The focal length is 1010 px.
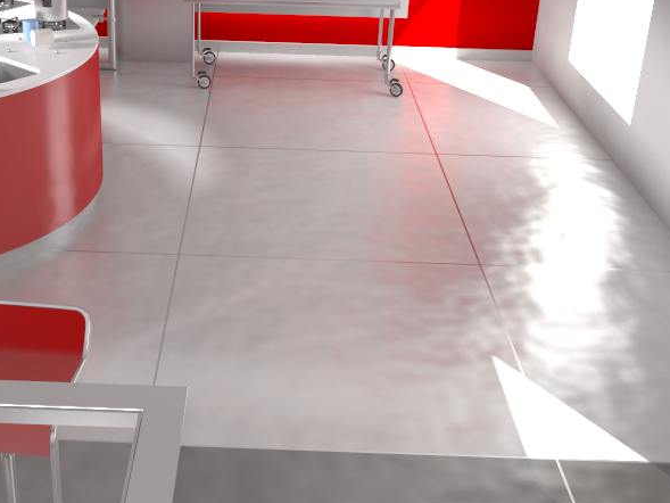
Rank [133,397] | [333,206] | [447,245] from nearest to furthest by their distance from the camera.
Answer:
1. [133,397]
2. [447,245]
3. [333,206]

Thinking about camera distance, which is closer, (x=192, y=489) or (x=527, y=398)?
(x=192, y=489)

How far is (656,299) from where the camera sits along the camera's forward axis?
16.1 feet

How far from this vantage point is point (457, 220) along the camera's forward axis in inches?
219

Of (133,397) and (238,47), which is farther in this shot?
(238,47)

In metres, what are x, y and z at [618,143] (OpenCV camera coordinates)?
(1.75, -0.67, 6.41)

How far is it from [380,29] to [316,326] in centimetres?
400

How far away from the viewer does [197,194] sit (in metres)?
5.67

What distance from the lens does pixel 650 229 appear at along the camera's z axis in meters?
5.61

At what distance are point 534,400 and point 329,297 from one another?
108 cm

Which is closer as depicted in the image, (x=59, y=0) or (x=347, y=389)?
(x=347, y=389)

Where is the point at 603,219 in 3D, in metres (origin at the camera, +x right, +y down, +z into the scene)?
(1.47, -0.18, 5.70)

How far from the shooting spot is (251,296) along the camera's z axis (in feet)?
15.3

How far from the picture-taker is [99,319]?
173 inches

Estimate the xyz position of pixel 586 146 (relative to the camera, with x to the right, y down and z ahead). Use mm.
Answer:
(1633, -691, 6719)

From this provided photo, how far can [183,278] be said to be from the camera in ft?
15.7

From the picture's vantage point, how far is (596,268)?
5.16 meters

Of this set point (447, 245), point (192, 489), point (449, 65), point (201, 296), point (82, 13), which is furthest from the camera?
point (449, 65)

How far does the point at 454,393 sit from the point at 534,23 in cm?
503

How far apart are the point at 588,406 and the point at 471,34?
16.1ft

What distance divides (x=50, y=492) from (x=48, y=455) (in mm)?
110

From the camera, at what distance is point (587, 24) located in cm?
734

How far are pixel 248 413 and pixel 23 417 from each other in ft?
5.89
